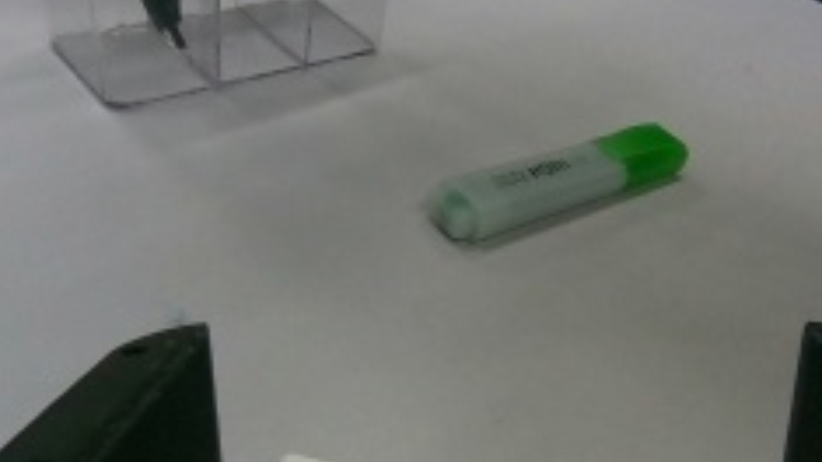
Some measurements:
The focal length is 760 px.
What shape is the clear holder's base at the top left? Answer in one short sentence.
The base is roughly rectangular.
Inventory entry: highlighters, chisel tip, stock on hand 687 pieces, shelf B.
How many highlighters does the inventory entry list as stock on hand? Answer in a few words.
687 pieces
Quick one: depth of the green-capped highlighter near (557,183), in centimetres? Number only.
27
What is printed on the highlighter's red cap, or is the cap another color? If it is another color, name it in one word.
Green
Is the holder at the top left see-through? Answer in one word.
Yes
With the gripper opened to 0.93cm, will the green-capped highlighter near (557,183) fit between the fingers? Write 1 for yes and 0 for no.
0
